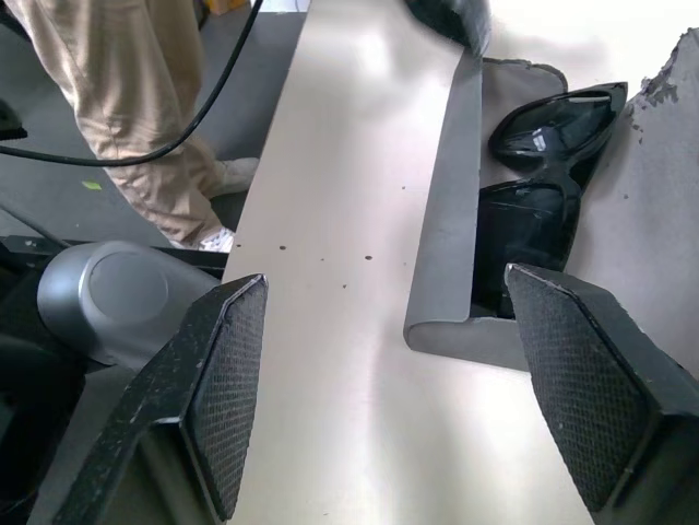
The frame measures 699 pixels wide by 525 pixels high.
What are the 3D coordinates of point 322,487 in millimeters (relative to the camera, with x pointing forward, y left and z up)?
(128, 7, -66)

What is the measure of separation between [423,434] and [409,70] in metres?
0.192

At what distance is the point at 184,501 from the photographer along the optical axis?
0.201ft

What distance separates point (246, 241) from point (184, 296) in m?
0.190

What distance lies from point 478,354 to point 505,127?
0.110m

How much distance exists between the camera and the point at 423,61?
0.243 m

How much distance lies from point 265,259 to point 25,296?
220 millimetres

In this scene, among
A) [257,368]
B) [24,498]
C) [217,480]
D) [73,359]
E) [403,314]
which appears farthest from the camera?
[73,359]

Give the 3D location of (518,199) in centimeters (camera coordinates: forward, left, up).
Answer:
(16.5, -6.5, 2.5)

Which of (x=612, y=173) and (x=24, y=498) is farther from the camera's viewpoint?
(x=24, y=498)

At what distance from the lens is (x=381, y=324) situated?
0.155 metres

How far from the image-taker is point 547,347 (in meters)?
0.084

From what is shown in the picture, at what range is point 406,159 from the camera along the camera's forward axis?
0.659ft

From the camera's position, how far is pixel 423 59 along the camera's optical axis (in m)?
0.244

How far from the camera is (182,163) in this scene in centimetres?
94.4

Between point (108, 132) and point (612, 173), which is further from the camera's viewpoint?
point (108, 132)

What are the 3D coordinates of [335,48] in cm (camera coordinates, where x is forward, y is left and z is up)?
(25.5, 0.6, 12.8)

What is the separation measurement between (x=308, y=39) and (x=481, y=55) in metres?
0.116

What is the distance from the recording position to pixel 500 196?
0.169 m

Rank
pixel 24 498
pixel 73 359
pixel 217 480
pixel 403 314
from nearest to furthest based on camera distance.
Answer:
1. pixel 217 480
2. pixel 403 314
3. pixel 24 498
4. pixel 73 359

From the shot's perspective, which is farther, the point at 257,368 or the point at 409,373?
the point at 409,373

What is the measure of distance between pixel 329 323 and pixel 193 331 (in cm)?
8.9

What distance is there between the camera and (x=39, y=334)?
28.0 cm
